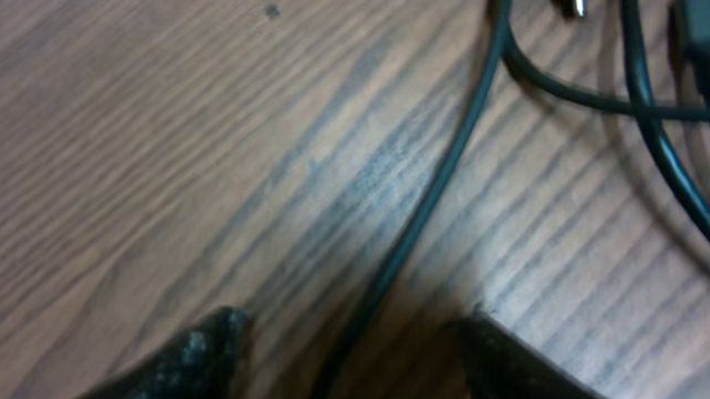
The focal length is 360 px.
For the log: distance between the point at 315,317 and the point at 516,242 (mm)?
It comes to 61 millimeters.
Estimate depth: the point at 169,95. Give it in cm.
About 12.3 centimeters.
